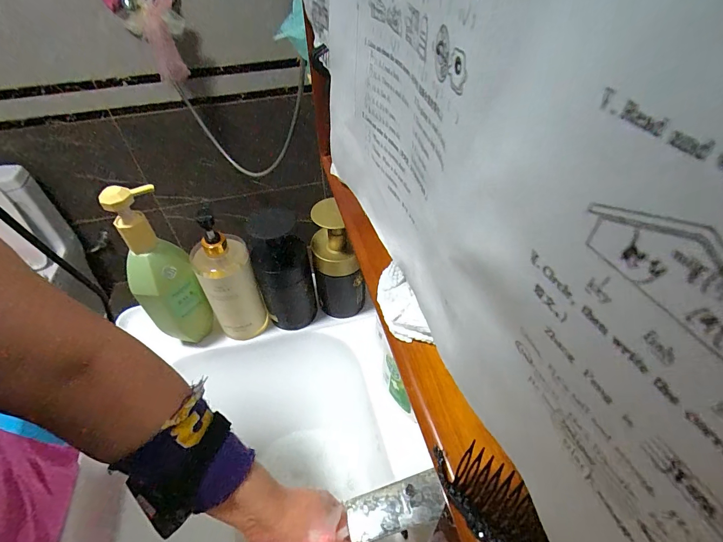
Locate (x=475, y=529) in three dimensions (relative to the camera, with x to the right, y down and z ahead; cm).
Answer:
(5.7, 13.0, 17.8)

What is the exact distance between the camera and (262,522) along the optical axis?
0.341 metres

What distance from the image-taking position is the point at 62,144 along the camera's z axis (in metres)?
1.278

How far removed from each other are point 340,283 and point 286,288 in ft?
0.285

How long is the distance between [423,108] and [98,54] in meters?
1.567

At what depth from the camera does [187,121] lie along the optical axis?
1.328 meters

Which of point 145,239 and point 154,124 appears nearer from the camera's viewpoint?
point 145,239

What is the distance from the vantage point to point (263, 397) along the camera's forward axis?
0.596 m

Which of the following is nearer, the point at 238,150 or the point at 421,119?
the point at 421,119

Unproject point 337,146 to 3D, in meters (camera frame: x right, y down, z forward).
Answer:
(-0.013, -0.071, 0.203)

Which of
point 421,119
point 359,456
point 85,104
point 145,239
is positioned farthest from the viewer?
point 85,104

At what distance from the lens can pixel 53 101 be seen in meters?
1.257

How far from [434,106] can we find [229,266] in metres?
0.457

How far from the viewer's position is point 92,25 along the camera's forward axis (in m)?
1.139

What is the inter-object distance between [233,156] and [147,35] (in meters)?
0.434

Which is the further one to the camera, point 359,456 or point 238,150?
point 238,150

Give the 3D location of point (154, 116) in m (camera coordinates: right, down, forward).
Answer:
(-0.779, -0.582, 1.335)

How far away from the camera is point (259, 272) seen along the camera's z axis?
0.525m

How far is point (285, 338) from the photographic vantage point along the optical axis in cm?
59.8

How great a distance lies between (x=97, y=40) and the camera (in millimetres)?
1163

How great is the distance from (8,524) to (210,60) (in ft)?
4.794

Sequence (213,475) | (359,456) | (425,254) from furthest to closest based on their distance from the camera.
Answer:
(359,456) → (213,475) → (425,254)

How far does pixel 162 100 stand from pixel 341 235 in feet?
3.884
